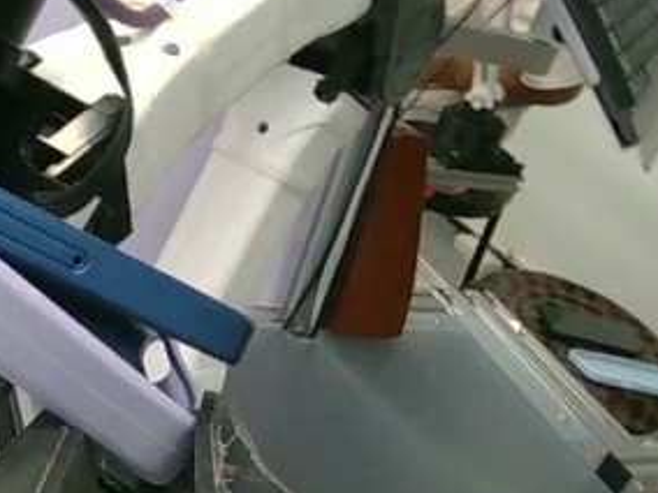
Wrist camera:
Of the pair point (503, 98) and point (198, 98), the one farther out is point (503, 98).
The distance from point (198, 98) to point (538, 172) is 271.9 cm.
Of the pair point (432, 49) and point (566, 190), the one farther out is point (566, 190).
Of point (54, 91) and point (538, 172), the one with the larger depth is point (538, 172).
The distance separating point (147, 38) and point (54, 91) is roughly 6.6 cm.
